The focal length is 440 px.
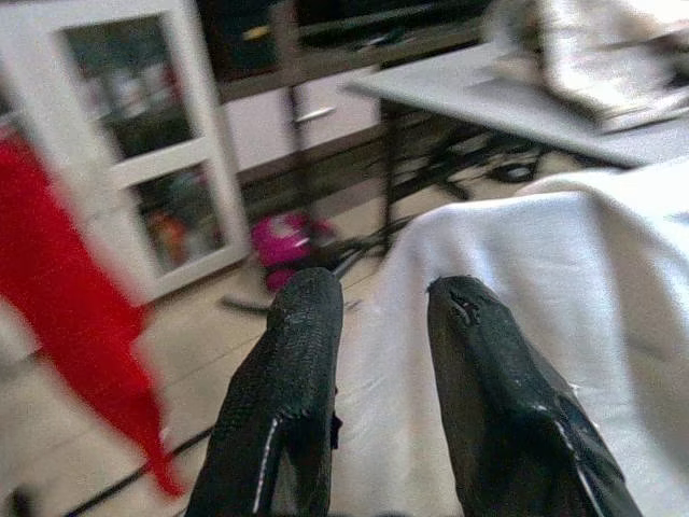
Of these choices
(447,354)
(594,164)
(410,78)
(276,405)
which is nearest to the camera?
(276,405)

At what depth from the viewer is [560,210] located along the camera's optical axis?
16.9 centimetres

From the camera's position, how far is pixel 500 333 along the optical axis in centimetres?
7.0

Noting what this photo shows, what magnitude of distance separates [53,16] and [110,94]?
178 millimetres

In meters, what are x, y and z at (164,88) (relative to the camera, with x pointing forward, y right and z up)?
(1.064, -0.445, 0.418)

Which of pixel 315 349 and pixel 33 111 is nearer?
pixel 315 349

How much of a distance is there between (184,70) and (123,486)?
3.006 feet

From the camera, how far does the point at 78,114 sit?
0.948 m

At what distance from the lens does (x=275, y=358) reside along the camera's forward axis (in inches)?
2.62

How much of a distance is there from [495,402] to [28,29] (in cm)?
111.4

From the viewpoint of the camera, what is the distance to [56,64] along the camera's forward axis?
2.927ft

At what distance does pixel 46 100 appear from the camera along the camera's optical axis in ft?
2.979

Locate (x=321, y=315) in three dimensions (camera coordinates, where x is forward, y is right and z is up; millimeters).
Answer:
(77, -4, -10)

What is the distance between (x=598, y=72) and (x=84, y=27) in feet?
3.150

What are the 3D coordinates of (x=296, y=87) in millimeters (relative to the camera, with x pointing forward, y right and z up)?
(704, -81, 277)

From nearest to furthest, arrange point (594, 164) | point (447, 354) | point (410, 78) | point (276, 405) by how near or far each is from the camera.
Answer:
point (276, 405) → point (447, 354) → point (594, 164) → point (410, 78)

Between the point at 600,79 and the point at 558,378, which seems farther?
the point at 600,79

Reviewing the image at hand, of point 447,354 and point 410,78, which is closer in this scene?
point 447,354

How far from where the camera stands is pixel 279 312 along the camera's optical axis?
7.7cm

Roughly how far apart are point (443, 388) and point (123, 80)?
45.41 inches

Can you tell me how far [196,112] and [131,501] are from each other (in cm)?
87.2

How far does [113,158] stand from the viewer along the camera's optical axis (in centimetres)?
103.6

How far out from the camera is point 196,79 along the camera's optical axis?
41.73 inches
